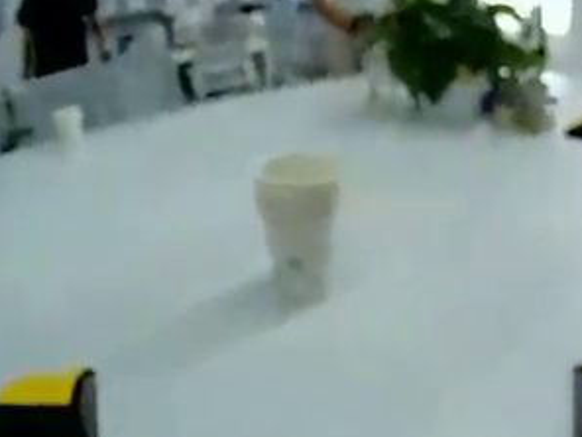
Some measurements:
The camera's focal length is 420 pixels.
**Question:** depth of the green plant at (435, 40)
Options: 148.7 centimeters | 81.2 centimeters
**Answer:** 81.2 centimeters

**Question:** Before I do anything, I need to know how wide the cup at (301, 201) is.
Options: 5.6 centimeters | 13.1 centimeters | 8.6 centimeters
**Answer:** 5.6 centimeters

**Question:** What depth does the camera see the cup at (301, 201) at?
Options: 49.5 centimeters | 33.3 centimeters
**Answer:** 33.3 centimeters

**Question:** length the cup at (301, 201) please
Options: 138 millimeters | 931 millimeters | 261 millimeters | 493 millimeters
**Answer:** 138 millimeters

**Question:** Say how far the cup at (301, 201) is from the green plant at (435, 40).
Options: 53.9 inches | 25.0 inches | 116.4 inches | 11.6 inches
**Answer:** 25.0 inches

